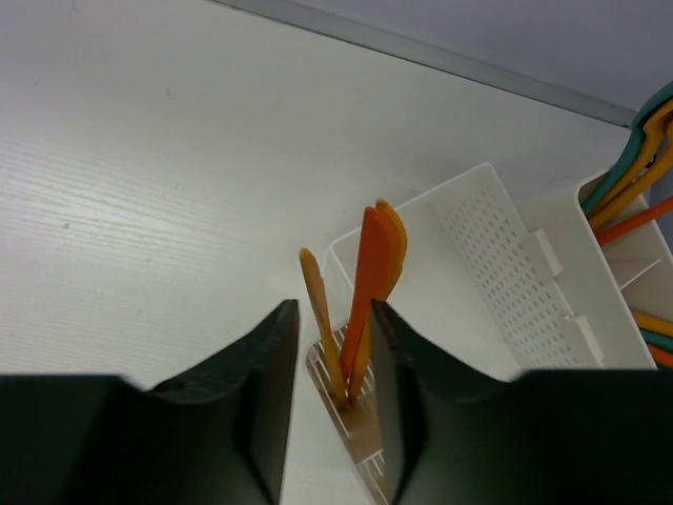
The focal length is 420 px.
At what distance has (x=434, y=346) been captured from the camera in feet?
0.32

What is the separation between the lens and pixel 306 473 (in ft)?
1.02

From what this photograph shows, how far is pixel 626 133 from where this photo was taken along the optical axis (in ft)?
1.34

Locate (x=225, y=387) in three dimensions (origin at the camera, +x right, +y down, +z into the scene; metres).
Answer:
(-0.019, 0.024, 0.072)

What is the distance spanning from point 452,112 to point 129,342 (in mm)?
331

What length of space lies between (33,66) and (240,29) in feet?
0.54

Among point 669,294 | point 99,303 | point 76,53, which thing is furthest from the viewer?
point 76,53

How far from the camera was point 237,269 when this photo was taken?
32.4 centimetres

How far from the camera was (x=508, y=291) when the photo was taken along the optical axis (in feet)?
1.01

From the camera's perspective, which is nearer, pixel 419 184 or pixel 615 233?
pixel 615 233

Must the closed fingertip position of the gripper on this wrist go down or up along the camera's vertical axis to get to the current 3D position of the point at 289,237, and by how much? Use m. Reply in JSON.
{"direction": "up", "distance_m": 0.032}

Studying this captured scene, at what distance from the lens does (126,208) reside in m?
0.32

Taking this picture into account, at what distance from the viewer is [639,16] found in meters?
0.33

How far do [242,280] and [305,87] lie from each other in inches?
6.80

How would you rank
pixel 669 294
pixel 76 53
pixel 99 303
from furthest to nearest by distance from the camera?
pixel 76 53 > pixel 99 303 > pixel 669 294

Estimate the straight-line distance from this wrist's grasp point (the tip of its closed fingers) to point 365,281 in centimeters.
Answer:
1.8

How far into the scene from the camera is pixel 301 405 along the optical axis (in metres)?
0.32

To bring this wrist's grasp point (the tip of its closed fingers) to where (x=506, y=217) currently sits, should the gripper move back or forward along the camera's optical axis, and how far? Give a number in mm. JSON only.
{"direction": "forward", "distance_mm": 120}

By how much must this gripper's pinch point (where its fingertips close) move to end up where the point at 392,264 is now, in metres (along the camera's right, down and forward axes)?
(0.021, -0.016, -0.003)

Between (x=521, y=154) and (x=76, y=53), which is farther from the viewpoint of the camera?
(x=521, y=154)

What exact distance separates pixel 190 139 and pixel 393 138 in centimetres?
17.1

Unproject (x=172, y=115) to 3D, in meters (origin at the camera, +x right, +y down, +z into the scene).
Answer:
(-0.129, -0.110, 0.333)

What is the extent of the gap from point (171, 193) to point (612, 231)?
0.30 meters

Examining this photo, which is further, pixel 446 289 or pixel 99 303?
pixel 446 289

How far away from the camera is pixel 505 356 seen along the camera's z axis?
34.6 cm

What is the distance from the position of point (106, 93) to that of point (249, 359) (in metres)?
0.32

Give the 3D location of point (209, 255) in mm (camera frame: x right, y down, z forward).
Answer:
(-96, 3, 322)
